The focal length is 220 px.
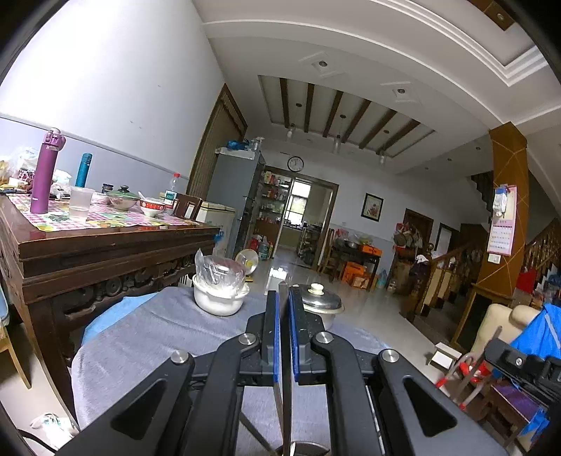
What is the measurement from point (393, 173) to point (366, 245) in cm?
204.5

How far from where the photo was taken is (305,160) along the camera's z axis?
4737 millimetres

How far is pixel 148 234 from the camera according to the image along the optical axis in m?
0.525

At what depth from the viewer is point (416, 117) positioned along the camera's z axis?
211.5 centimetres

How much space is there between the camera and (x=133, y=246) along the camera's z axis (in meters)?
0.476

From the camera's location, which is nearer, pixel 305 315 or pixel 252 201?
pixel 305 315

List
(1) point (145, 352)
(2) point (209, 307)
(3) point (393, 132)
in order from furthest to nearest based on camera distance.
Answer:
(3) point (393, 132), (2) point (209, 307), (1) point (145, 352)

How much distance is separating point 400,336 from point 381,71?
2.995m

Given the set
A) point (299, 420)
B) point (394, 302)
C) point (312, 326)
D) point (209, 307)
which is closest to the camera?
point (312, 326)

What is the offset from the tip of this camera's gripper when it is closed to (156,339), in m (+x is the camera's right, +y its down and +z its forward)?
(-0.276, 0.186, 0.257)

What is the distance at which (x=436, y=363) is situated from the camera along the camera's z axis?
4.800 ft

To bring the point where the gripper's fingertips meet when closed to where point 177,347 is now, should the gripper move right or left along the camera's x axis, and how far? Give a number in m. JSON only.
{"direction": "left", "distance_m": 0.224}

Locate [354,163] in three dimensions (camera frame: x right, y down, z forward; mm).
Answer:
(1751, -1814, 4649)

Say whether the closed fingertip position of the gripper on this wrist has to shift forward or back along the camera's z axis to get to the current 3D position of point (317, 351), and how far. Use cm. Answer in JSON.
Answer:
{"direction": "back", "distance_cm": 5.5}

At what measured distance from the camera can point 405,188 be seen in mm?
4594

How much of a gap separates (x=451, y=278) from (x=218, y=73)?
15.017 ft

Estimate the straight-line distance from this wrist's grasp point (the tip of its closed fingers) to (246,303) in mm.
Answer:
663

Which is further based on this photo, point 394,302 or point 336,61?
point 394,302

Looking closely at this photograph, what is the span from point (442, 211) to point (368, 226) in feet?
7.648

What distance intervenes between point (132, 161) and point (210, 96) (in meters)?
1.479

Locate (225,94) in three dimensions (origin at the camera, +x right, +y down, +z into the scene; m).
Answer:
(-0.791, -2.144, 2.547)

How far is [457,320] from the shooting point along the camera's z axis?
1.972m

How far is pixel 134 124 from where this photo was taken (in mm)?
1233

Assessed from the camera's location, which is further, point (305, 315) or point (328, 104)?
point (328, 104)

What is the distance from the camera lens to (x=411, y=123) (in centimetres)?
239.0

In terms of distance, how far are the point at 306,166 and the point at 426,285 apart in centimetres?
356.4

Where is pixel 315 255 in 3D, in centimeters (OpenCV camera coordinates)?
(81.6, 33.4, 498.8)
